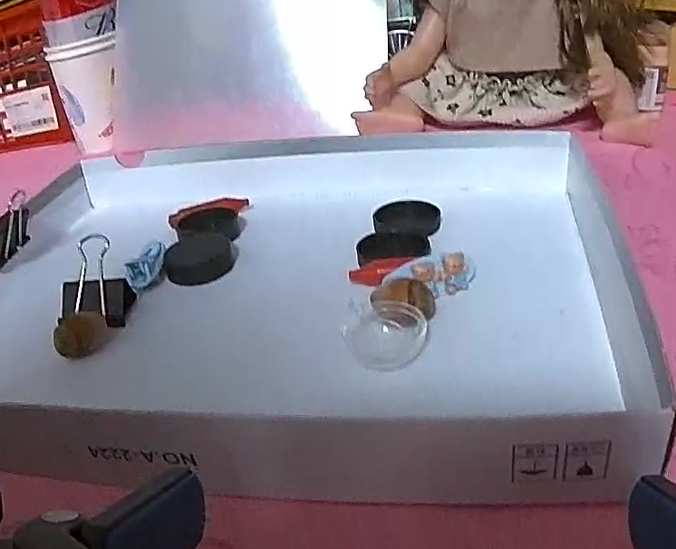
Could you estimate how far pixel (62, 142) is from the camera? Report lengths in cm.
Looks like 60.3 cm.

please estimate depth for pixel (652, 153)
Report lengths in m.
Roughly 0.409 m.

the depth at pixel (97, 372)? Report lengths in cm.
About 26.0 cm from the camera.

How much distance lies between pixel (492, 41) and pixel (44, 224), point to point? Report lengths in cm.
I get 33.0 cm.

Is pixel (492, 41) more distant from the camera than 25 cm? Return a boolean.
true

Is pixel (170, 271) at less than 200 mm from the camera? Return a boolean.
false

